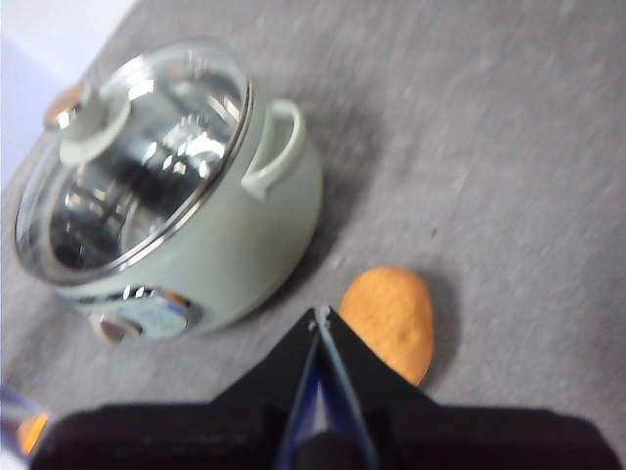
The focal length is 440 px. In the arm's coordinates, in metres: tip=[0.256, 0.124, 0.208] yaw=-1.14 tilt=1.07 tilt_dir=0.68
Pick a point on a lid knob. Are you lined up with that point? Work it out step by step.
Lid knob: at (76, 112)
Spot straight below the gripper: (445, 449)
Gap right in the image: about -0.182 m
Gap up in the image: about 0.187 m
Image right, in the arm's axes = (cos(yaw), sin(yaw)) = (cos(-1.14), sin(-1.14)) = (0.418, -0.909)
Image up, in the arm's axes = (-sin(yaw), cos(yaw)) = (0.909, 0.418)
Move = gap right * image right + gap up * image up = -0.182 * (0.418, -0.909) + 0.187 * (0.909, 0.418) = (0.094, 0.244) m
Target = tip + move = (0.256, 0.124) + (0.094, 0.244) = (0.350, 0.368) m
Length of the move = sqrt(0.094^2 + 0.244^2) = 0.261 m
Lined up (within 0.02 m)? 0.261 >= 0.02, so no
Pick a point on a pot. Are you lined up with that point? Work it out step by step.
Pot: at (142, 154)
Spot straight below the gripper: (445, 449)
Gap right in the image: about -0.228 m
Gap up in the image: about 0.254 m
Image right, in the arm's axes = (cos(yaw), sin(yaw)) = (cos(-1.14), sin(-1.14)) = (0.418, -0.909)
Image up, in the arm's axes = (-sin(yaw), cos(yaw)) = (0.909, 0.418)
Move = gap right * image right + gap up * image up = -0.228 * (0.418, -0.909) + 0.254 * (0.909, 0.418) = (0.136, 0.313) m
Target = tip + move = (0.256, 0.124) + (0.136, 0.313) = (0.392, 0.437) m
Length of the move = sqrt(0.136^2 + 0.313^2) = 0.341 m
Lined up (within 0.02 m)? 0.341 >= 0.02, so no
